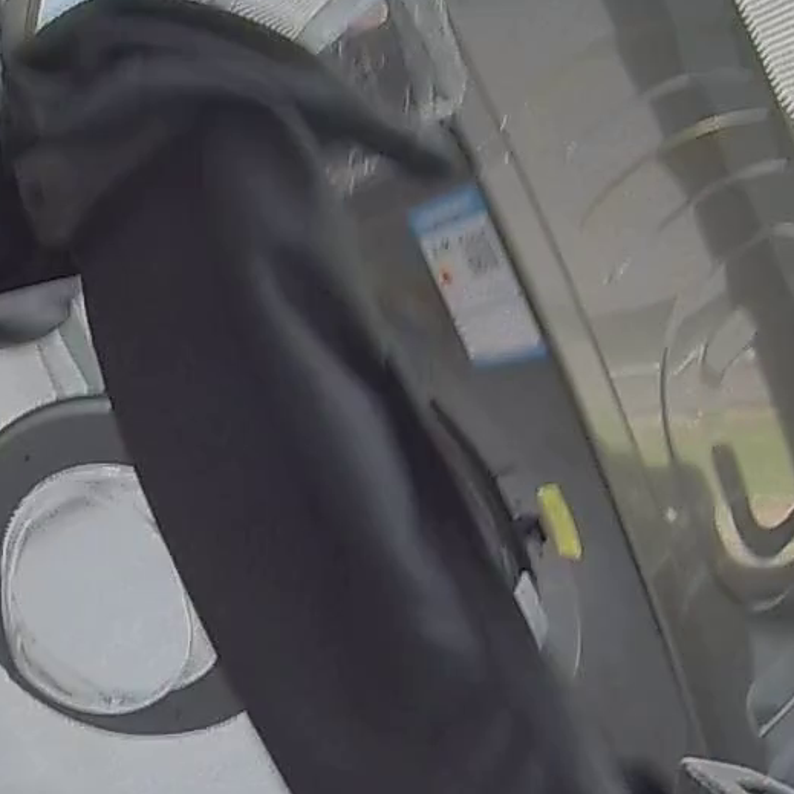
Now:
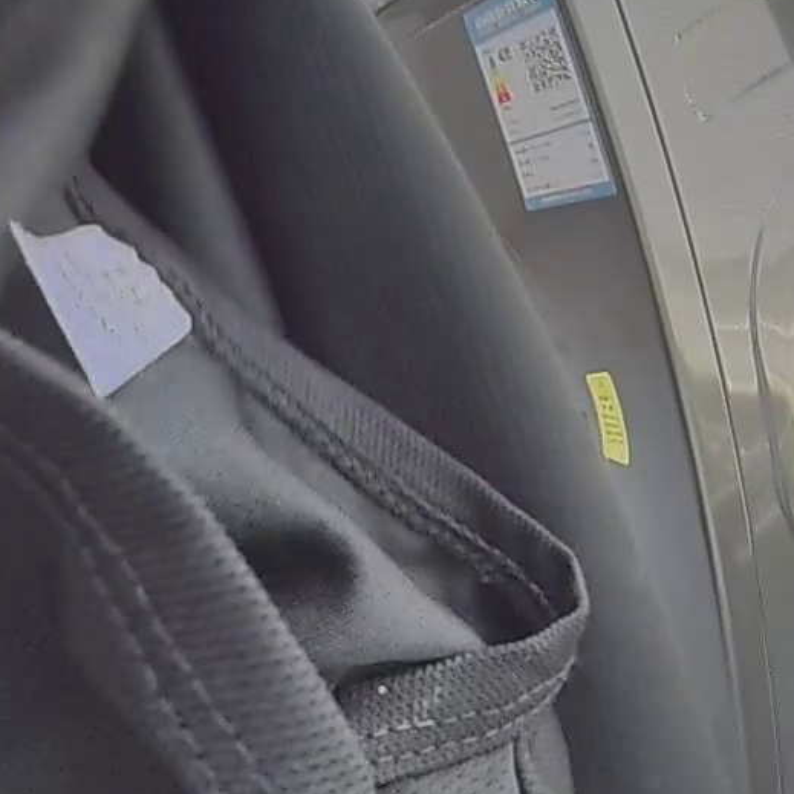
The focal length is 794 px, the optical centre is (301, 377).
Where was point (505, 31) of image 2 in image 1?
[444, 227]
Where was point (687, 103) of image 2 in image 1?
[597, 264]
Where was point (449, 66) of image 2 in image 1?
[399, 246]
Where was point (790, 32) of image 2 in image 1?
[682, 180]
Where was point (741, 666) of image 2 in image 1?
[699, 702]
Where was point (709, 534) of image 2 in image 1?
[656, 602]
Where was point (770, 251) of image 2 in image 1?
[676, 368]
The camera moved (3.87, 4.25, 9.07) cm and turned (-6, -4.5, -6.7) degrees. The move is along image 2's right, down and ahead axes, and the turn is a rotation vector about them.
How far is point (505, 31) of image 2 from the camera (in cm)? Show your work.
Match in image 1: (444, 227)
Lens distortion: too large to triangulate
Estimated depth ≈ 38.0 cm
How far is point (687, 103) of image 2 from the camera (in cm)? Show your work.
Match in image 1: (597, 264)
Lens distortion: too large to triangulate
Estimated depth ≈ 36.5 cm
